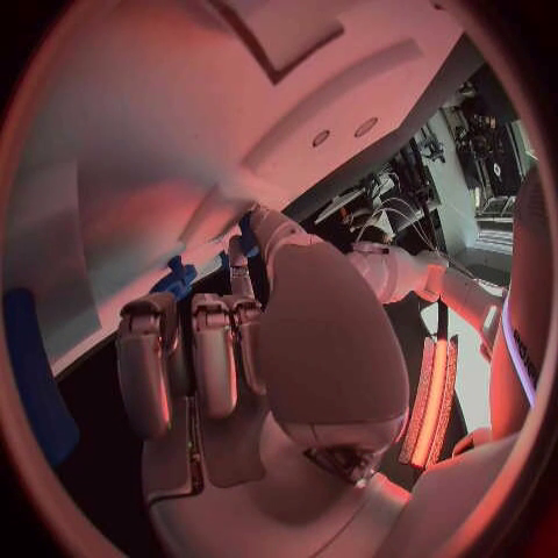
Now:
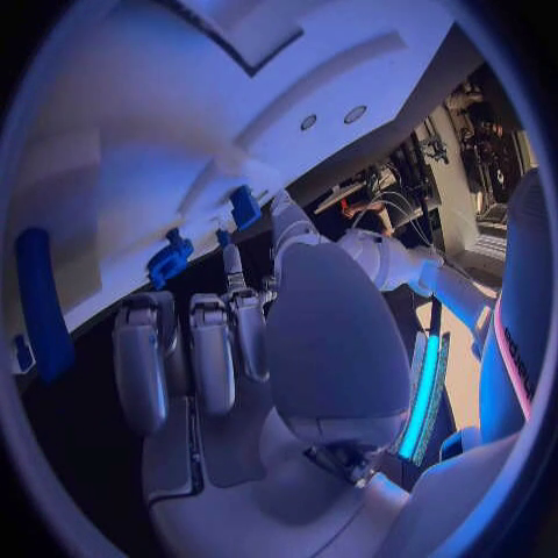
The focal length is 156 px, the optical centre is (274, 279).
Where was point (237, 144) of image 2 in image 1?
[244, 165]
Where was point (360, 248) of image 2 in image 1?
[369, 263]
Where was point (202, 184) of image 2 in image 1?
[206, 211]
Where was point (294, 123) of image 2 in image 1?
[306, 140]
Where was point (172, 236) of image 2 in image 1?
[174, 264]
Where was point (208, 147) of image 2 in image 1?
[212, 170]
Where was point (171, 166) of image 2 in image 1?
[170, 195]
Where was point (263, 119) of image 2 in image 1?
[273, 136]
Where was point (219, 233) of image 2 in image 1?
[222, 254]
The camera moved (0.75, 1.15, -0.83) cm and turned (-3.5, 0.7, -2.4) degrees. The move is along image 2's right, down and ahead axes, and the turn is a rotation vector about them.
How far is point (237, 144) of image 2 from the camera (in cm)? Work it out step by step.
Same point in image 1: (244, 165)
Lens distortion: too large to triangulate
Depth by eye ≈ 8.0 cm
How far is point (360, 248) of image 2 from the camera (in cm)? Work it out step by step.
Same point in image 1: (369, 263)
Lens distortion: too large to triangulate
Depth by eye ≈ 25.3 cm
